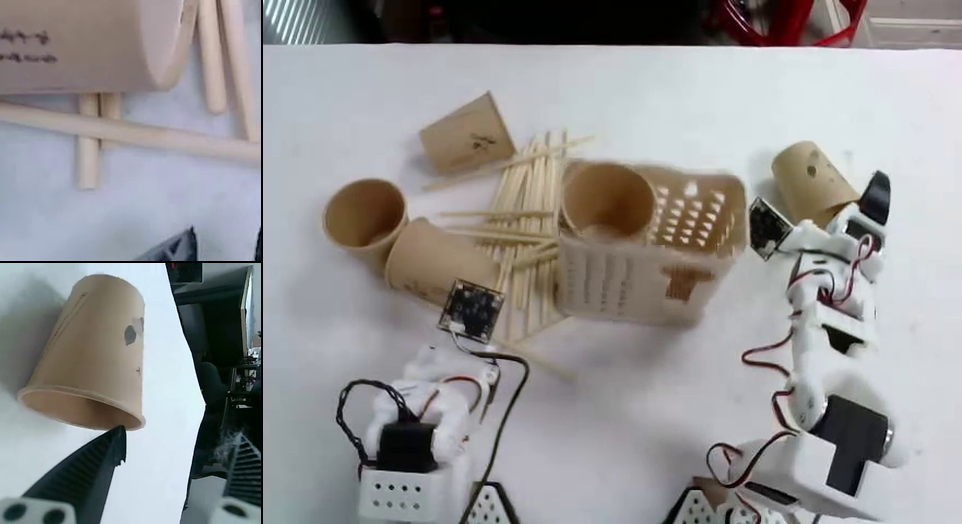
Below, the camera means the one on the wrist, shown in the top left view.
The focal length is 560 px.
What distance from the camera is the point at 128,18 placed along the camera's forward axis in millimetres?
117

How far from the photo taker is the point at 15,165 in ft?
0.628

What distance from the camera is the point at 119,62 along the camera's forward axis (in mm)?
129

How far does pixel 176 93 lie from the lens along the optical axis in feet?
0.600

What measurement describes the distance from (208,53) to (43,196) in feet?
0.230

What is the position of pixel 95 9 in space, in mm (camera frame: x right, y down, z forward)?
(-7, -24, 117)

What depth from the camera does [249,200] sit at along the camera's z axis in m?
0.172

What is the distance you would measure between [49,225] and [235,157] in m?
0.064

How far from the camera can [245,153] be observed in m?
0.169

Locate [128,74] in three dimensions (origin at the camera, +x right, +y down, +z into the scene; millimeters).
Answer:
(-1, -13, 134)

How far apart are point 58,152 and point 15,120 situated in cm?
1.7

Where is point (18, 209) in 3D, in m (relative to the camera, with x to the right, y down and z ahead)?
(-0.036, 0.026, 0.190)

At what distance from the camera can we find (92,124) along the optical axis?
0.179m

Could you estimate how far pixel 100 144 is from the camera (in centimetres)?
18.6

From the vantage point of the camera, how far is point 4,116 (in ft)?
0.609
